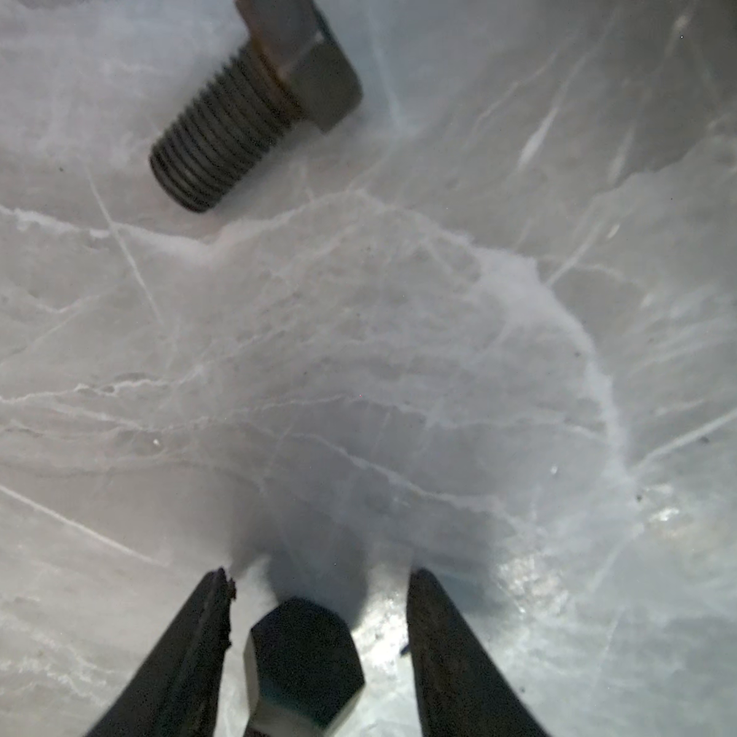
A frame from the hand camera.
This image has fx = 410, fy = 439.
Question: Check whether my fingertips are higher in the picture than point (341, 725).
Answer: Yes.

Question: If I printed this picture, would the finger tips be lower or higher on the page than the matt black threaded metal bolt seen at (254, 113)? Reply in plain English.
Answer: The finger tips are lower in the picture.

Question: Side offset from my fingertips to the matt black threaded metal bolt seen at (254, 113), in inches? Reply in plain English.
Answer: The lateral offset of the matt black threaded metal bolt seen at (254, 113) from the gripper fingertips is 0.4 inches left.

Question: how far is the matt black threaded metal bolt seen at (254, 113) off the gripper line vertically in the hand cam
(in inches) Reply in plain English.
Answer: In gripper coordinates, the vertical delta from the gripper's pointing axis to the matt black threaded metal bolt seen at (254, 113) is 3.6 inches up.

